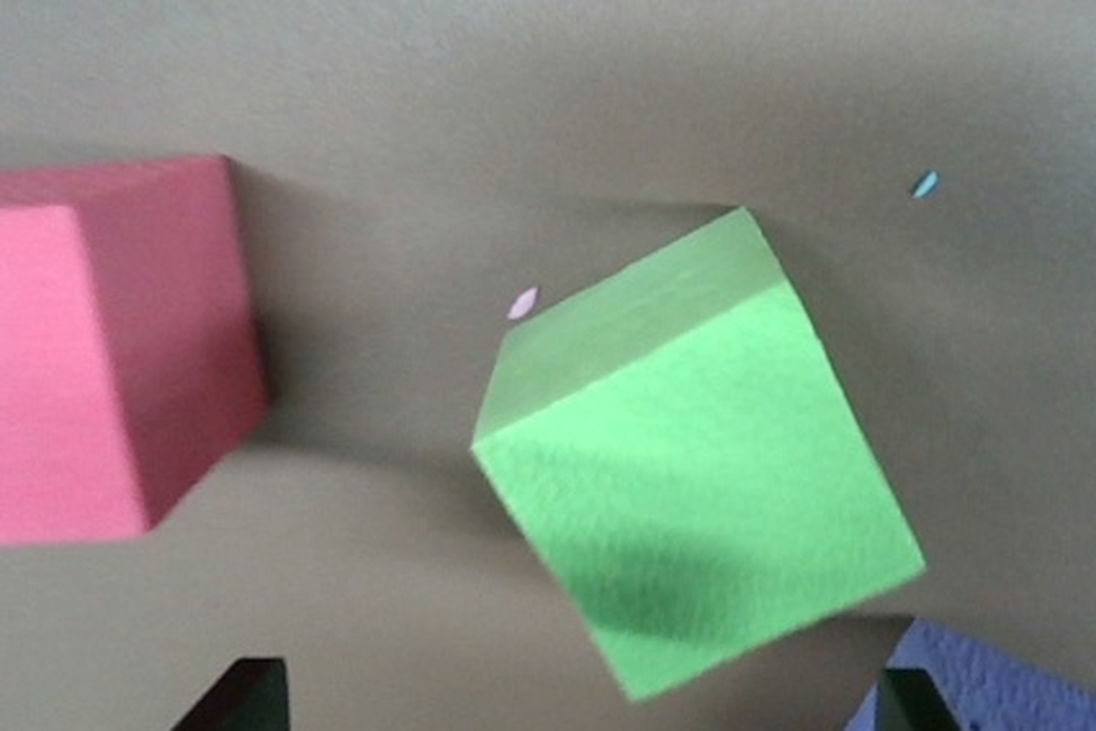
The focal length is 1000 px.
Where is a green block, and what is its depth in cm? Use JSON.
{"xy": [703, 459], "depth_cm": 16.9}
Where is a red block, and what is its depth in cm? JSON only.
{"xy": [34, 353], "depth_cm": 16.0}
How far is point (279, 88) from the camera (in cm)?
20.7
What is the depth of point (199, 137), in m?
0.209
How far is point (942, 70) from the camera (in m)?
0.206
